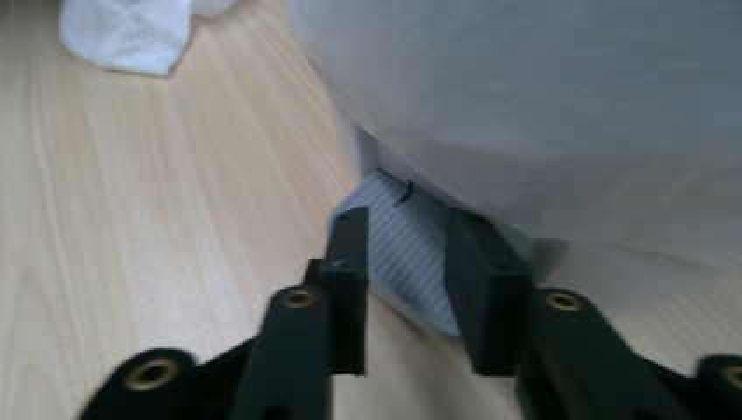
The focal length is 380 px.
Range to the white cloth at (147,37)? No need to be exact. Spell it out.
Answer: twenty-four centimetres
